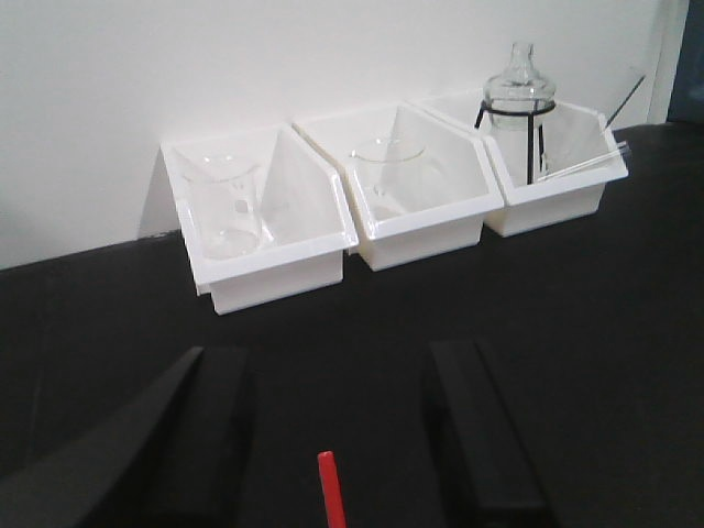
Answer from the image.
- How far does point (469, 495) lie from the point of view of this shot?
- Its depth is about 80 mm.
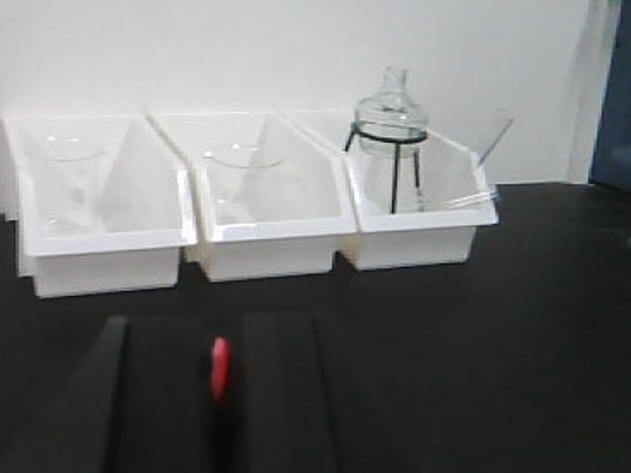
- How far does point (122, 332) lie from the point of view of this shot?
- Its depth is about 119 mm.
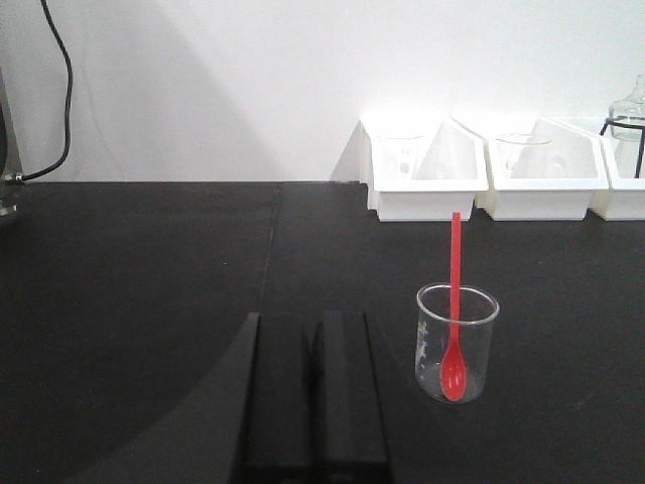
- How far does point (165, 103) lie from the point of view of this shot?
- Its depth is about 845 mm.
